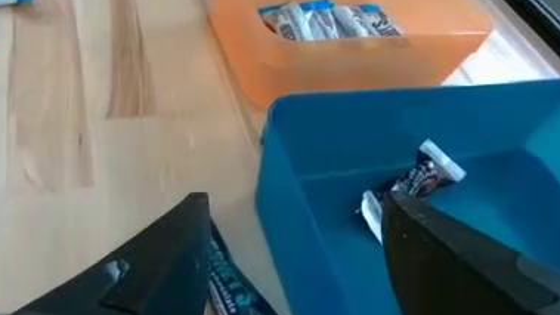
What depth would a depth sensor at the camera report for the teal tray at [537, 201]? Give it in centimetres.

34.1 cm

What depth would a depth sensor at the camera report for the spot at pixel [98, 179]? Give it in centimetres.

25.9 cm

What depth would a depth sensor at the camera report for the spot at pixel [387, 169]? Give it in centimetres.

31.9 cm

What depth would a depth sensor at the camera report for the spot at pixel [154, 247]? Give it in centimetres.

7.6 cm

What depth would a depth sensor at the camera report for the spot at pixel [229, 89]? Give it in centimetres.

33.1 cm

